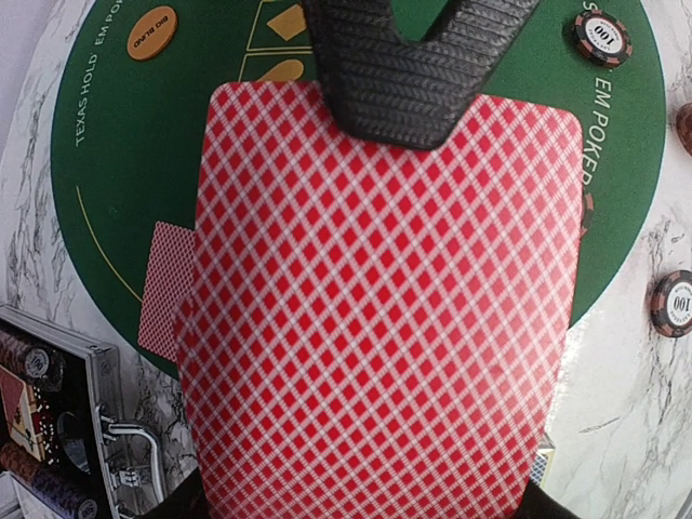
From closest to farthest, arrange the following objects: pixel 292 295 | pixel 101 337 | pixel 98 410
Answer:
pixel 292 295, pixel 98 410, pixel 101 337

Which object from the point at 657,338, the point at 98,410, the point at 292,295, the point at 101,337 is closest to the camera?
the point at 292,295

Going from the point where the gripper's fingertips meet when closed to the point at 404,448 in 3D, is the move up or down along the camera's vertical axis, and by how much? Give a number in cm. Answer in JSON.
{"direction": "up", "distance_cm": 2.3}

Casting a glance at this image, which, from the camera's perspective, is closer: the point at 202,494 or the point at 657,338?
the point at 202,494

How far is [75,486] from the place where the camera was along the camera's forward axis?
229 millimetres

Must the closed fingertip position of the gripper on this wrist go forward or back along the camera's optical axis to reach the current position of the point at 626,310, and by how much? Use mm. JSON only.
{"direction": "forward", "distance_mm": 76}

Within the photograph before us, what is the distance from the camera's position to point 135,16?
0.718 ft

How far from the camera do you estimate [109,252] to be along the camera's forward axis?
226 mm

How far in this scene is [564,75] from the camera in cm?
16.8

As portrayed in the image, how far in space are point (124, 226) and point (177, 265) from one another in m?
0.057

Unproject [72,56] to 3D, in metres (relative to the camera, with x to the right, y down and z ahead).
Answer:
(-0.265, -0.199, 0.234)

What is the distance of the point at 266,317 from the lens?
0.183ft

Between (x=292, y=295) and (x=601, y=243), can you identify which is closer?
(x=292, y=295)

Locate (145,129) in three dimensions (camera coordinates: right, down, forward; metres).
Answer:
(-0.146, -0.097, 0.217)

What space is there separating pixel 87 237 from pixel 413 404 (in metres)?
0.281

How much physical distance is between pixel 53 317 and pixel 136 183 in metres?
0.156

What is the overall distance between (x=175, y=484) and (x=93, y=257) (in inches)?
7.36

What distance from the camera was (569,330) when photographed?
176 mm

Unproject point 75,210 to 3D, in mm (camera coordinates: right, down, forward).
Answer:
(-223, -46, 233)

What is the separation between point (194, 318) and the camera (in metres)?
0.057

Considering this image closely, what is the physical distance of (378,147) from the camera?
52 mm

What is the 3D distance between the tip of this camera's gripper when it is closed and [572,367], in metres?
0.149

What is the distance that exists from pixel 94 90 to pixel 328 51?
30.7 centimetres

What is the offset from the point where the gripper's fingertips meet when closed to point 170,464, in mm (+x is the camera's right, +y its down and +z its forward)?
(-141, 98, 135)

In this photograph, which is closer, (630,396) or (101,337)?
(630,396)

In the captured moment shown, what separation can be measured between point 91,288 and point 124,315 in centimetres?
4.2

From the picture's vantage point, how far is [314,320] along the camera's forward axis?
0.181 ft
